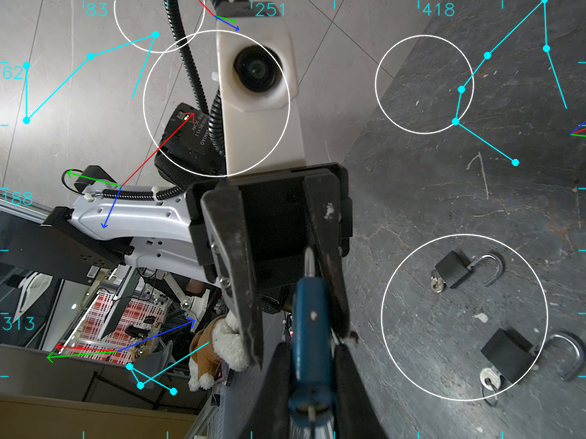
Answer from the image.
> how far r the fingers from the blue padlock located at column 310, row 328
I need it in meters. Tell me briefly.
Roughly 0.020 m.
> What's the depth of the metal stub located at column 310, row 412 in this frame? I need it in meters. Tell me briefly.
The camera is 0.065 m from the metal stub located at column 310, row 412.
